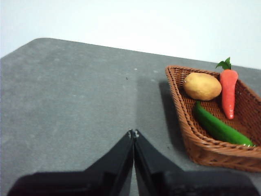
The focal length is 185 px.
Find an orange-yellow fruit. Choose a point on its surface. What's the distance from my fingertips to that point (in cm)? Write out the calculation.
Where the fingertips would meet: pixel (133, 135), depth ≈ 13.3 cm
Orange-yellow fruit: pixel (202, 86), depth ≈ 40.3 cm
Ahead = object depth − fingertip depth = 40.3 − 13.3 = 27.0 cm
Right of the fingertips ≈ 15.0 cm
Down from the fingertips ≈ -5.2 cm
Distance = √(ahead² + right² + down²) = √(27.0² + 15.0² + (-5.2)²) = 31.3 cm
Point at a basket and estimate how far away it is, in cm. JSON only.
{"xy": [192, 135], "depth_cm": 24.9}
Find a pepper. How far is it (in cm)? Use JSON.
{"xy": [220, 127], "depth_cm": 31.4}
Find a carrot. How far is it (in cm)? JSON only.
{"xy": [229, 93], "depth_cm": 41.3}
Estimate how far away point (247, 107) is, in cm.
39.2
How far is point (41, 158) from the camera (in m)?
0.248
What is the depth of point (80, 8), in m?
0.656
